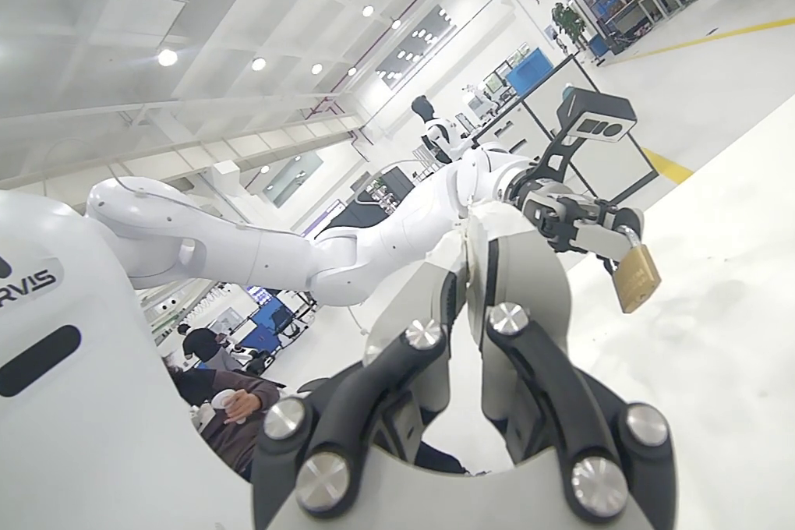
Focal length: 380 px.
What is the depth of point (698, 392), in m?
0.332
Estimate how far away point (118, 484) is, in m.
0.281
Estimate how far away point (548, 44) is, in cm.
614.7
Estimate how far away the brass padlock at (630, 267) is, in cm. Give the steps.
Physical size ≈ 3.3 cm
Edge pixels: (612, 273), (653, 261)
Size in the image = √((653 - 612)² + (273 - 261)²) = 43 px
Depth = focal length · physical size / size in the image = 380 · 3.3 / 43 = 29.2 cm
